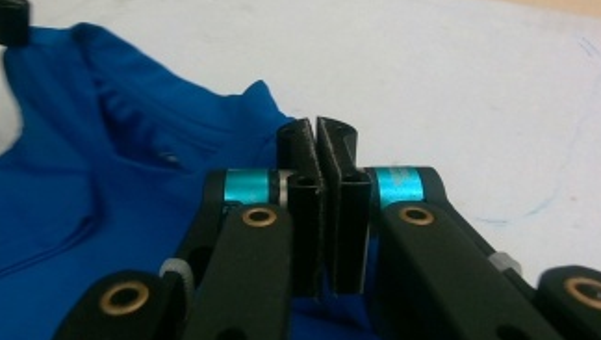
distance camera the surface at x=559, y=130
Use inches. Number only.
=> 9.3
From this vantage point, how far off is the surface at x=179, y=38, in inches? Number only.
=> 13.8
Looking at this photo, what's the depth of the surface at x=238, y=186, in inches? Number only.
=> 3.5
